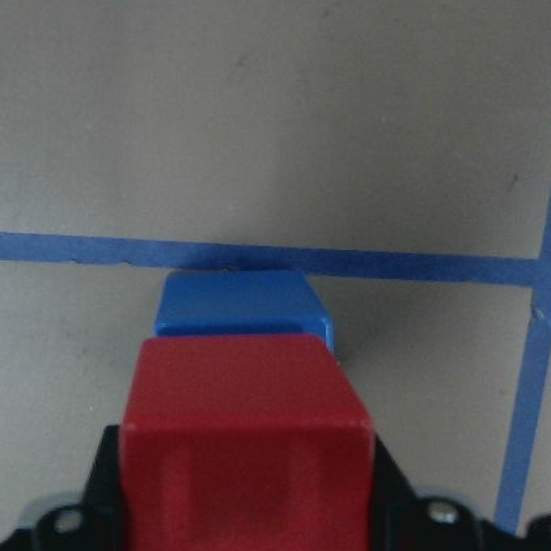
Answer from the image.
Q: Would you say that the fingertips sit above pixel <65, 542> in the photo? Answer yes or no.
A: Yes.
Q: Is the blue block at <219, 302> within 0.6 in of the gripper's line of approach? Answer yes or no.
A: no
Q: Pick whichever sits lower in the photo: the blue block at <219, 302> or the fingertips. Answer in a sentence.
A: In the photo, the fingertips appear lower than the blue block at <219, 302>.
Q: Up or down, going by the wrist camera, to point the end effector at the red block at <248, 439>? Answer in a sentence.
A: Move the hand up.
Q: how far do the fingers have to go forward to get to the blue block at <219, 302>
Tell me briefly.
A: Estimated 1.0 in.
